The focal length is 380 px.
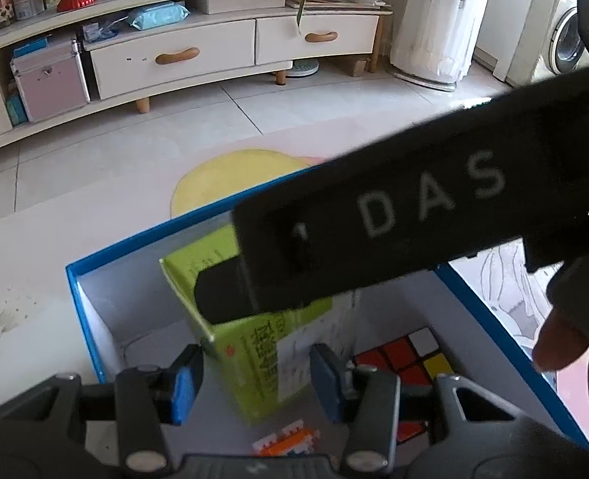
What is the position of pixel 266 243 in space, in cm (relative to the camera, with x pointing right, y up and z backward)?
(-0.4, -0.1, -6.0)

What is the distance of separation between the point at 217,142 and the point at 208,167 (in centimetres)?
82.2

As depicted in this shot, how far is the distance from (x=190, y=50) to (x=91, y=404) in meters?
1.230

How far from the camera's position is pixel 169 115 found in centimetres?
119.3

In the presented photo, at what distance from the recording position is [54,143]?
106.1 centimetres

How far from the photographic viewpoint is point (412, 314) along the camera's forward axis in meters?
0.198

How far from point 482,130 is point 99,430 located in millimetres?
230

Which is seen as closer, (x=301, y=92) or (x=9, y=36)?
(x=9, y=36)

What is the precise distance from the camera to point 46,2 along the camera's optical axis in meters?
0.812

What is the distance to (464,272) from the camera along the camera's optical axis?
0.300m

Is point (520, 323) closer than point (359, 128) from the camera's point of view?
Yes

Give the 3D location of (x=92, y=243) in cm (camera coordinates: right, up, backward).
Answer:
(-16.4, -0.1, -27.5)

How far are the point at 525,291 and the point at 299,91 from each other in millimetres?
1254

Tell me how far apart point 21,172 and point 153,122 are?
0.477m

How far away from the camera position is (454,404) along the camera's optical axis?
0.256 feet

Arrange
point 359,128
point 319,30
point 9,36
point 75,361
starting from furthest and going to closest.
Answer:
point 319,30 > point 9,36 > point 359,128 > point 75,361

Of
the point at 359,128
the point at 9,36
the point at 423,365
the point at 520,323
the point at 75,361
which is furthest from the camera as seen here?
the point at 9,36

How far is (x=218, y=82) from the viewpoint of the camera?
53.74 inches

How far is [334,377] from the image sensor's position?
10.9 cm

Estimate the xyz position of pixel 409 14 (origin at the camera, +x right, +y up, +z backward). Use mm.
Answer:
(499, 934, -1316)

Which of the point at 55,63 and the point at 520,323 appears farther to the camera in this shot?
the point at 55,63

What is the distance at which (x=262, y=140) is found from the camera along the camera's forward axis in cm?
38.0

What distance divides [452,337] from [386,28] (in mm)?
1620
